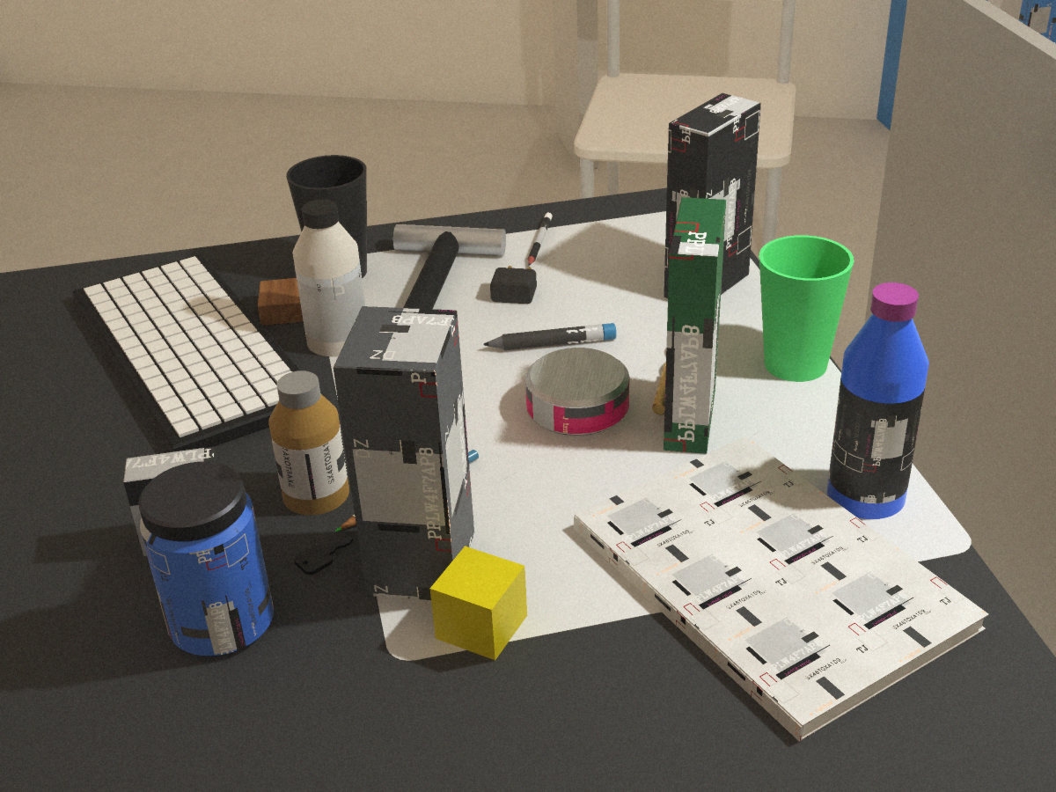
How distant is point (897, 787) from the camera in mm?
749

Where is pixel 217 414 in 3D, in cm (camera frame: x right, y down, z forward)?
(-25.5, 1.5, 105.9)

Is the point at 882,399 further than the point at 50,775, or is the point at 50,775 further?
the point at 882,399

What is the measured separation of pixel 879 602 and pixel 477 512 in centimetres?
29.7

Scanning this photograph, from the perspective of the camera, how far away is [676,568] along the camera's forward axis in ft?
2.908

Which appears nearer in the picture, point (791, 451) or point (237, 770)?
point (237, 770)

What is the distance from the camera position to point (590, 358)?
106.7cm

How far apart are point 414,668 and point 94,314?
0.548 metres

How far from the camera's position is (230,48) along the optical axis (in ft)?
13.425

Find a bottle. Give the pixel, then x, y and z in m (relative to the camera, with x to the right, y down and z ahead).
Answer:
(327,278), at (-0.171, -0.100, 1.103)

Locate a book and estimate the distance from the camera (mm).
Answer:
(779, 583), 871 mm

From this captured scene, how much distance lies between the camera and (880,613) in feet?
2.770

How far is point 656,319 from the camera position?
1.181m

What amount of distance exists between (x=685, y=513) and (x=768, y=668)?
0.513ft

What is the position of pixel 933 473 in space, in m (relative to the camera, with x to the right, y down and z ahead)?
(0.457, 0.087, 1.456)

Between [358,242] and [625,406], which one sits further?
[358,242]

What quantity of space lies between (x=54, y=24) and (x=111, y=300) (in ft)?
11.001

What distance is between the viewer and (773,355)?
108.6 cm

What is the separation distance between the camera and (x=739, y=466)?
0.976m
